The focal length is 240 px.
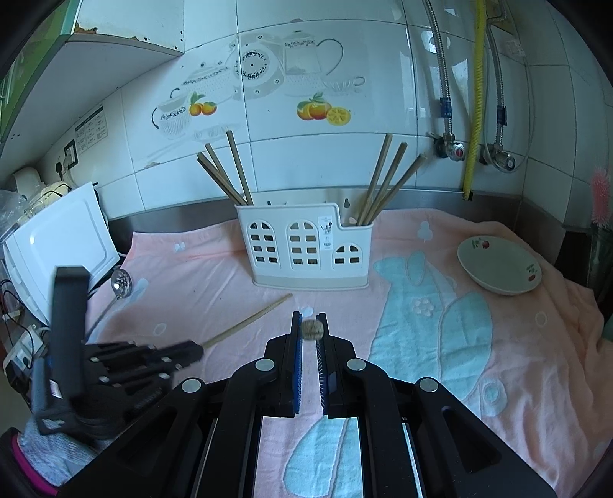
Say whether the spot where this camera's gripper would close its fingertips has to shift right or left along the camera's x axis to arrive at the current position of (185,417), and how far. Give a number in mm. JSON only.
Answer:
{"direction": "left", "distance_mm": 35}

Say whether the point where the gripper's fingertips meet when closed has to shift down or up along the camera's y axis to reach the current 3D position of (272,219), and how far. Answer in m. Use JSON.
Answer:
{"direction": "up", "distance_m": 0.093}

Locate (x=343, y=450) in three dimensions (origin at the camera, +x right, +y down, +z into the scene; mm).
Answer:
(35, 179, 167)

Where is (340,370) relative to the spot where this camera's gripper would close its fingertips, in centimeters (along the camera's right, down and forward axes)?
(1.2, 0.4, -5.0)

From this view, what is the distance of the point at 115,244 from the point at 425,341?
819mm

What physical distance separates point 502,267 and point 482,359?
230mm

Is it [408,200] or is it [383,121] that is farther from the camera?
[408,200]

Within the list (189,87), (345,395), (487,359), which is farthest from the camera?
(189,87)

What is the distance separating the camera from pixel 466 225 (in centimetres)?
41.0

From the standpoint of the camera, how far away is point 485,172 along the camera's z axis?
38.8 centimetres

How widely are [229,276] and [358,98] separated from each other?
1.353 feet

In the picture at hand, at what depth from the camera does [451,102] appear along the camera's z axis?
12.74 inches

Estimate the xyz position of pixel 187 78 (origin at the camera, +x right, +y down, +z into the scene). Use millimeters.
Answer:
(-246, -380, 336)

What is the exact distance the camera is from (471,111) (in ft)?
1.06

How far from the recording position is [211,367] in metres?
0.26

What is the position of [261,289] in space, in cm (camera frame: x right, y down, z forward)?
(-7.4, 4.8, 38.5)

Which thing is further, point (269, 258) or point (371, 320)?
point (269, 258)

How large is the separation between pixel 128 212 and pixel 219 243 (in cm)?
33.8

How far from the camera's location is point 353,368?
76 mm

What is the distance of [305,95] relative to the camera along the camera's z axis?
0.36 metres

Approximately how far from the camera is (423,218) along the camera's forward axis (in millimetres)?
437

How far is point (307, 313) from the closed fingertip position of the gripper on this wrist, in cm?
20.7

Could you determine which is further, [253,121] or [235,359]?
[253,121]

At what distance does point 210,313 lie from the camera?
1.128 feet

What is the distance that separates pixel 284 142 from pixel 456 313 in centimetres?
42.3

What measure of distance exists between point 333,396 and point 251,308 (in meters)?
0.29

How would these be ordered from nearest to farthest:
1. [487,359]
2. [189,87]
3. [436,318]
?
[487,359], [436,318], [189,87]
